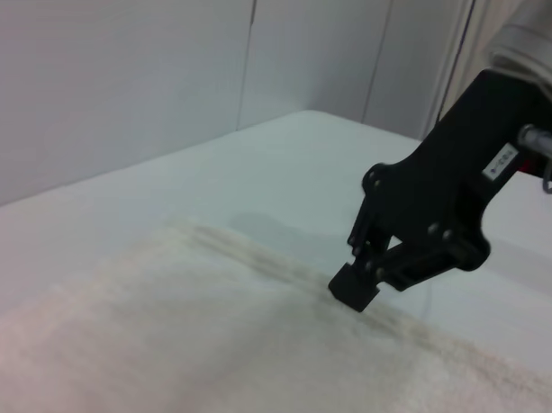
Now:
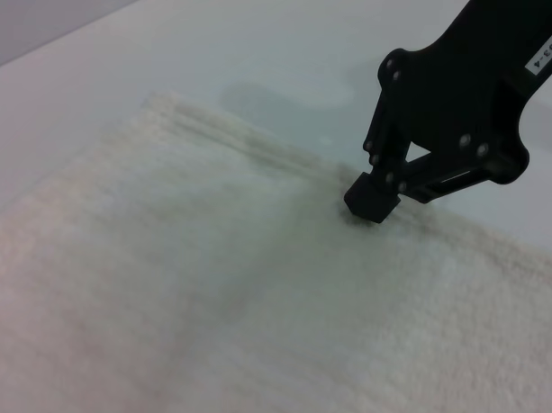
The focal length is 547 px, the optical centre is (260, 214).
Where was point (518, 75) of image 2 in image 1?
[477, 179]
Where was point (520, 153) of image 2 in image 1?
[481, 244]
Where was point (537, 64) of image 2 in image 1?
[493, 170]
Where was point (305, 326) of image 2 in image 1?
[292, 400]
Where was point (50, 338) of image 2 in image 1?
[51, 387]
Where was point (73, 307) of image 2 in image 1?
[76, 363]
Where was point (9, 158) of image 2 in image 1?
[40, 245]
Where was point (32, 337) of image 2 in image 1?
[35, 385]
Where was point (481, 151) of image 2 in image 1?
[446, 235]
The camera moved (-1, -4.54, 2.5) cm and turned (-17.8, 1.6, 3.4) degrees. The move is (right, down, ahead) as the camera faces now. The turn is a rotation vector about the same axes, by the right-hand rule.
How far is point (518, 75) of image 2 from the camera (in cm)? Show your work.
In image 1: (477, 179)
Lens distortion: small
With the camera's turn undone = (477, 179) rotated by (17.8, -1.6, -3.4) degrees = (467, -13)
Shift in y = -13 − 75 = -88 px
Pixels from centre = -13 − 214 = -227 px
Depth = (focal length × move down − pixels from centre × move ahead) / shift = (547 × (-4.54) − (-227) × 2.5) / (-88) = (-2483.38 − (-567.5)) / (-88) = -1915.88 / (-88) = 21.8 cm
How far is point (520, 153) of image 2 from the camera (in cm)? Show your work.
In image 1: (481, 244)
Lens distortion: small
With the camera's turn undone = (481, 244) rotated by (17.8, -1.6, -3.4) degrees = (467, 58)
Shift in y = 58 − 153 = -95 px
Pixels from centre = 58 − 214 = -156 px
Depth = (focal length × move down − pixels from centre × move ahead) / shift = (547 × (-4.54) − (-156) × 2.5) / (-95) = (-2483.38 − (-390)) / (-95) = -2093.38 / (-95) = 22.0 cm
